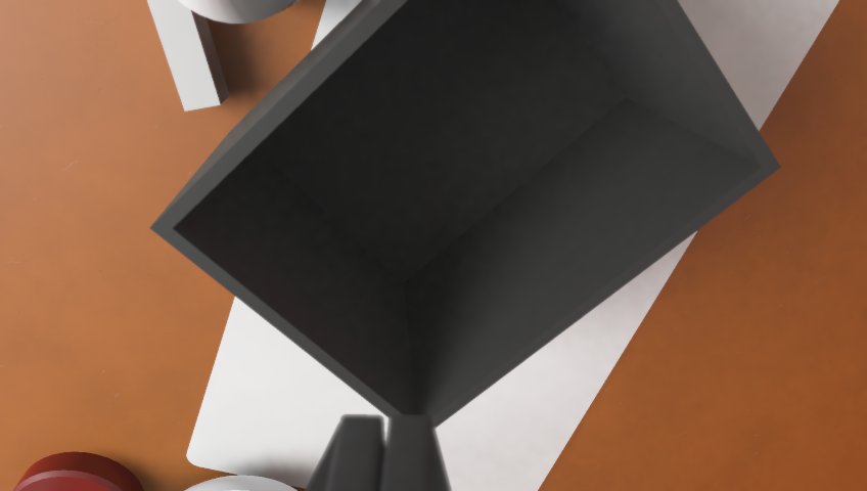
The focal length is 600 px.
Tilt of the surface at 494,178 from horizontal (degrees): 0
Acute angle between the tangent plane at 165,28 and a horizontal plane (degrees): 0
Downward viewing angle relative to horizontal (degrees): 64
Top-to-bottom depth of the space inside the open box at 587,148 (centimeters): 14
